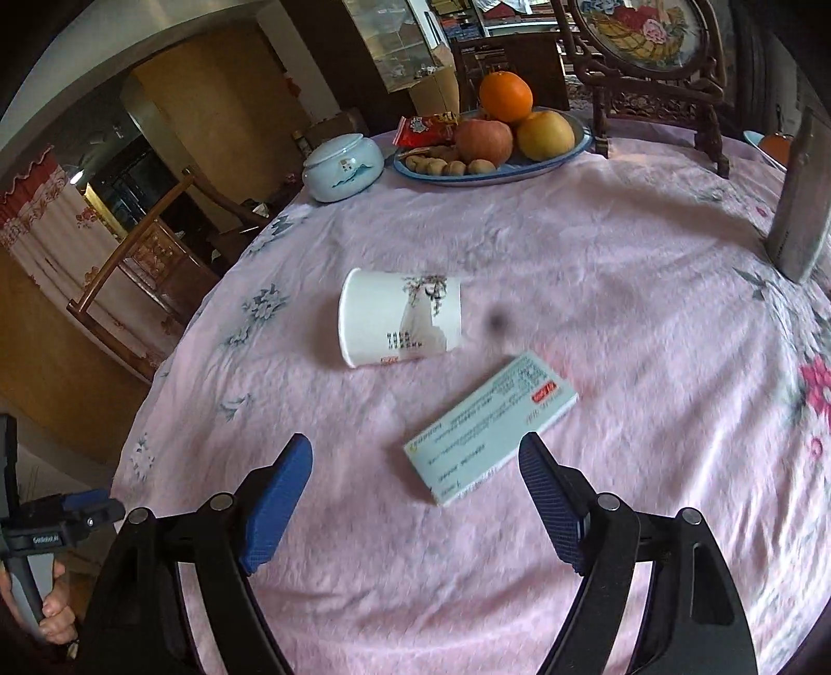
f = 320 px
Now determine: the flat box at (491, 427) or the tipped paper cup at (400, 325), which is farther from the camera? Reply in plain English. That would be the tipped paper cup.
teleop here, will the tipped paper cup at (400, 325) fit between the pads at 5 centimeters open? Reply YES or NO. NO
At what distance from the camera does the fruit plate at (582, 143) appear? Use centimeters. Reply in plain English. Somewhere near 31.6 centimeters.
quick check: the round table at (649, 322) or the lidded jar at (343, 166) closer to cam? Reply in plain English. Looks like the round table.
